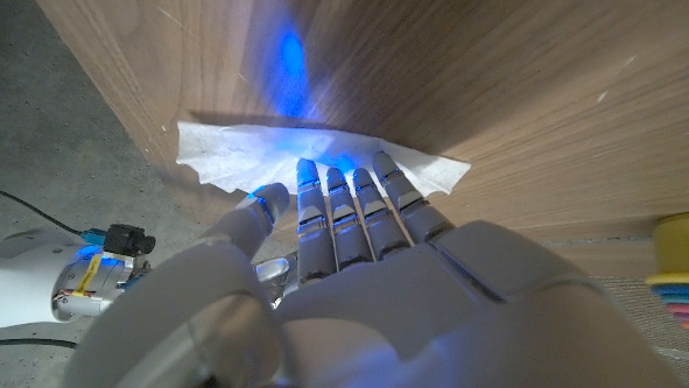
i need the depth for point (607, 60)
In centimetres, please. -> Around 9.5 centimetres.
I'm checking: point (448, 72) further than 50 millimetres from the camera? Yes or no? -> Yes.
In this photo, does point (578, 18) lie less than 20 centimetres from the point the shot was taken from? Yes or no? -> Yes.
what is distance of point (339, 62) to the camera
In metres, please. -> Around 0.116 metres.
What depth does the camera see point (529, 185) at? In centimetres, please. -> Around 19.4 centimetres.
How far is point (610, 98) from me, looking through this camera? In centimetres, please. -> Around 11.0 centimetres.
